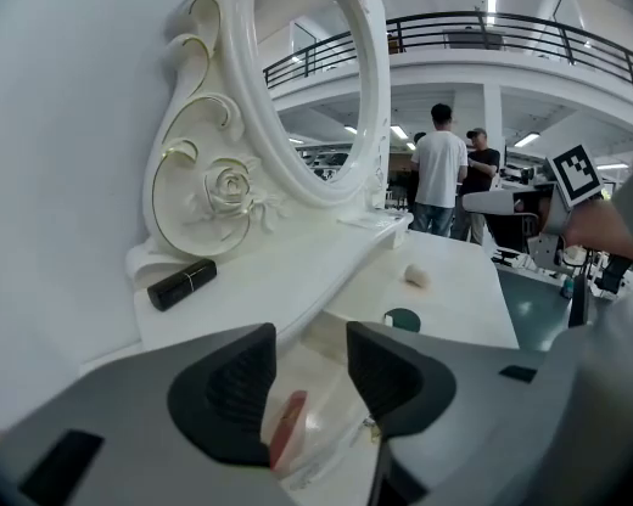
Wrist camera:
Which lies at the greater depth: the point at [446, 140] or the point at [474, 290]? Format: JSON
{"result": "point at [446, 140]"}
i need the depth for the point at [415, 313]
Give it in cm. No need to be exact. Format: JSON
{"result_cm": 29}
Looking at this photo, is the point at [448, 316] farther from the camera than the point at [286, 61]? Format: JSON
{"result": false}
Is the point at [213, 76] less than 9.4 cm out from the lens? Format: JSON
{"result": false}
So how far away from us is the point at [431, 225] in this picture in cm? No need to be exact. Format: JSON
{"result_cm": 159}
